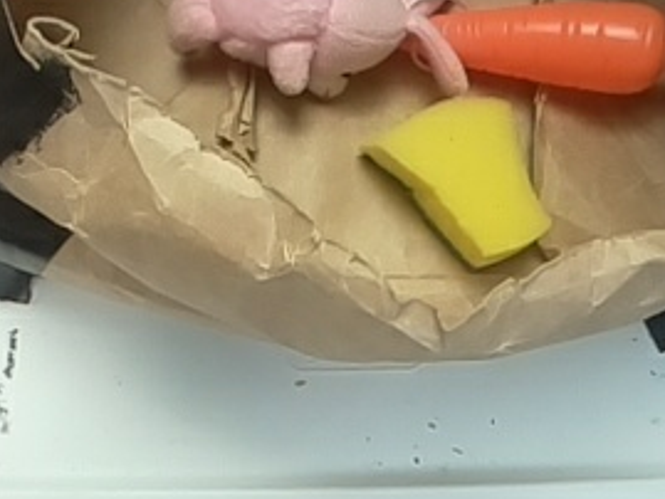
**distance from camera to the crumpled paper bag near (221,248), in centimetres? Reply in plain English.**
The distance from the camera to the crumpled paper bag near (221,248) is 16.5 cm.

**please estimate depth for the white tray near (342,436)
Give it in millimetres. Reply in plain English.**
The white tray near (342,436) sits 282 mm from the camera.

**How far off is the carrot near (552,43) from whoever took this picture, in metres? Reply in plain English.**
The carrot near (552,43) sits 0.263 m from the camera.

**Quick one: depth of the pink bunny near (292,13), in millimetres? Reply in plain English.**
Measured from the camera, the pink bunny near (292,13) is 254 mm away.

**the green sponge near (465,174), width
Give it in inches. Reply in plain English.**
From the image, the width of the green sponge near (465,174) is estimated at 2.3 in.

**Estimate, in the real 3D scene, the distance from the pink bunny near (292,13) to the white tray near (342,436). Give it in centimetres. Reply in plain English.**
The pink bunny near (292,13) and the white tray near (342,436) sit about 13.9 cm from each other.

